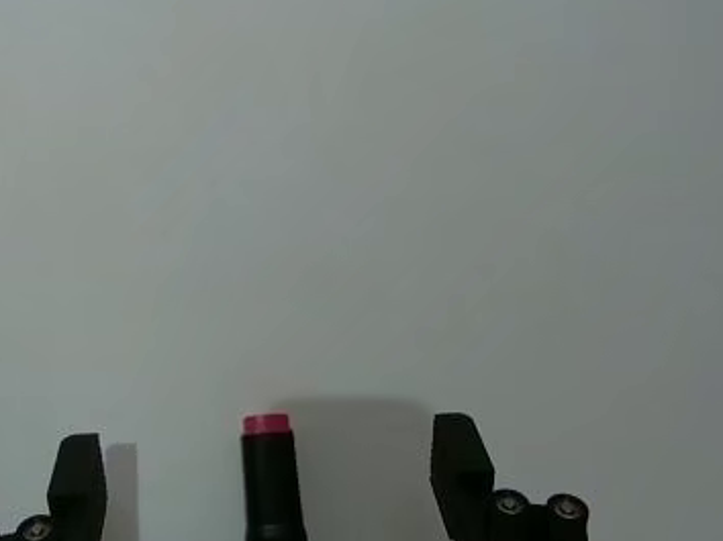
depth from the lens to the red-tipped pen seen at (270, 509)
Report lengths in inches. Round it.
Estimated at 8 inches.

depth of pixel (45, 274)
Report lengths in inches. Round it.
Estimated at 9 inches.

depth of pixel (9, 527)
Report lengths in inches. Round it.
Estimated at 8 inches.

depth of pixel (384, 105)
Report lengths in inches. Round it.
Estimated at 10 inches.

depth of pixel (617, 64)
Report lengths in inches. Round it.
Estimated at 11 inches.

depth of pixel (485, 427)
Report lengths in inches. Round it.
Estimated at 10 inches.

